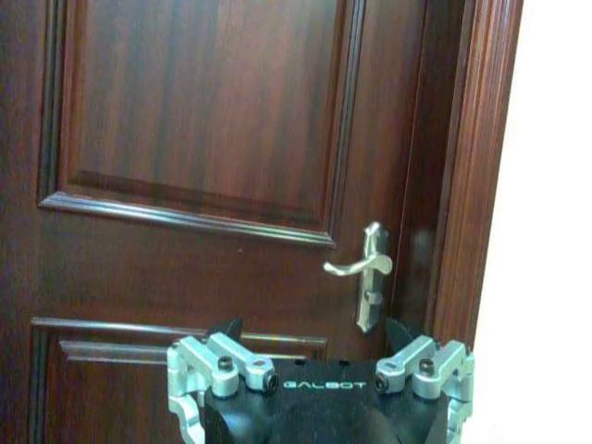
Input: Depth reading at pixel <7, 207>?
[A] 0.312 m
[B] 0.449 m
Output: [B]
Input: Camera-to-door at <203, 139> range?
[A] 0.243 m
[B] 1.011 m
[C] 0.496 m
[D] 0.119 m
Output: [C]
Input: Does pixel <488, 405> fall at a range of less than 1 m from the camera?
[A] Yes
[B] No
Output: [A]
Input: please estimate depth for pixel <156, 300>
[A] 0.355 m
[B] 0.502 m
Output: [B]
Input: By how much does the camera's distance to pixel <417, 167> exceed its distance to pixel <490, 103>?
[A] 0.175 m
[B] 0.082 m
[C] 0.039 m
Output: [B]
